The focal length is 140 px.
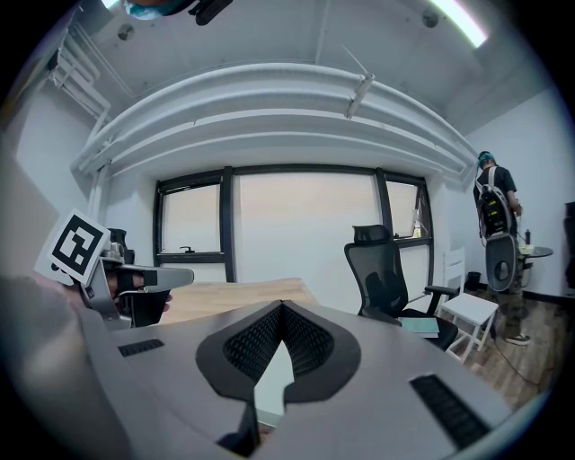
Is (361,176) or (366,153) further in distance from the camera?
(361,176)

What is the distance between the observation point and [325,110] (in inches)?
31.52

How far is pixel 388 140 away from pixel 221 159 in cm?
163.6

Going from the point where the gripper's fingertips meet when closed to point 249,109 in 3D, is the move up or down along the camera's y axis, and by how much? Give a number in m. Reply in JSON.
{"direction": "up", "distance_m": 0.907}

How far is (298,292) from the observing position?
2.120ft

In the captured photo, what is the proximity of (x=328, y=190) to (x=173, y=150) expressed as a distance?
4.928ft

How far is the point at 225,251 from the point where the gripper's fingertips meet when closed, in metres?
1.149

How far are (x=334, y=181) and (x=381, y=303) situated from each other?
1.138 metres

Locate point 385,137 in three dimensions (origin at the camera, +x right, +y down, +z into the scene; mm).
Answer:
(999, -939, 1012)

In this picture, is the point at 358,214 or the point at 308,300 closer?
the point at 308,300

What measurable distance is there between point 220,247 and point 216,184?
606mm

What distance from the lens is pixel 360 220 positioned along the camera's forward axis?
128.8 centimetres

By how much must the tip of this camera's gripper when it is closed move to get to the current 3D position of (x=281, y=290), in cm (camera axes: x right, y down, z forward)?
(-1.3, 26.2, 58.2)

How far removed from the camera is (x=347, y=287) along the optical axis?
1.230 meters

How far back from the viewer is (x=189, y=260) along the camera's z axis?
1.122 meters

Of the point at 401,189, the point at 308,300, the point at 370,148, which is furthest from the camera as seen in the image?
the point at 401,189

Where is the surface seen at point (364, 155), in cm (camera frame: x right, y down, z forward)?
(74.0, -70.8, 107.9)

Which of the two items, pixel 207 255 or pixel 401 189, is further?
pixel 401 189

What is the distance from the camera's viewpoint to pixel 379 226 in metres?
0.951

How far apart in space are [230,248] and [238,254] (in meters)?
0.114

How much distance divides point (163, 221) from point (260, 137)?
1286mm

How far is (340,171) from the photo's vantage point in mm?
1276

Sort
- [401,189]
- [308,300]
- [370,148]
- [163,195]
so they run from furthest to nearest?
[401,189], [163,195], [370,148], [308,300]

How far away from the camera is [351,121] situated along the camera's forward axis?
35.80 inches

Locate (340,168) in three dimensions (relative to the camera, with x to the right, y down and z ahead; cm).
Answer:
(55.7, -64.2, 126.4)

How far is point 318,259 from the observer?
1234 mm

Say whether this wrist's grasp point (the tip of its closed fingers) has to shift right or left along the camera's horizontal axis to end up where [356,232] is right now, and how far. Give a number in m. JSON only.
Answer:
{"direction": "right", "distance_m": 0.532}
